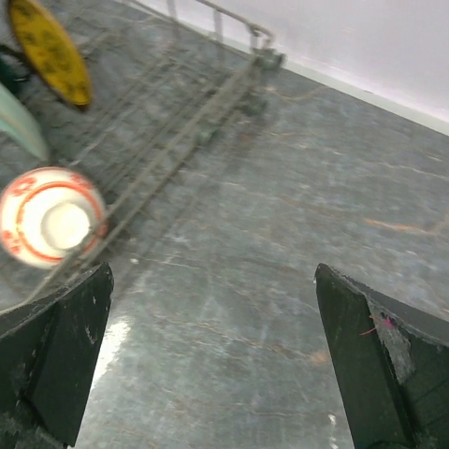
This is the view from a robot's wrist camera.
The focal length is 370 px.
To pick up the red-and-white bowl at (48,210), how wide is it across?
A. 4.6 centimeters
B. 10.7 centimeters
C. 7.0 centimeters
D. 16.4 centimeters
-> B. 10.7 centimeters
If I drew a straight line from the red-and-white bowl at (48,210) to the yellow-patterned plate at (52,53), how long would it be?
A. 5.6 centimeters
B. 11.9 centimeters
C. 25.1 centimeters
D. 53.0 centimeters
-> C. 25.1 centimeters
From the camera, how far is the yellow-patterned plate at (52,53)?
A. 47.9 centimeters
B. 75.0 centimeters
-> A. 47.9 centimeters
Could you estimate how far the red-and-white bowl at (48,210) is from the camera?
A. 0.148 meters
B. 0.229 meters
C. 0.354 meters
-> C. 0.354 meters
